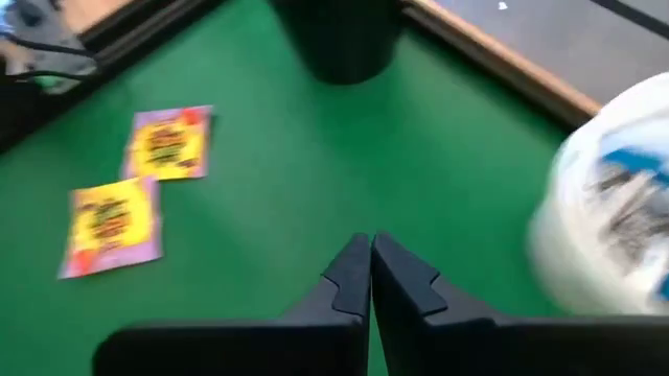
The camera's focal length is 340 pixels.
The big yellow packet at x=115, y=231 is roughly 86 millimetres across.
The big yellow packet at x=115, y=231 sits 303 millimetres from the camera.
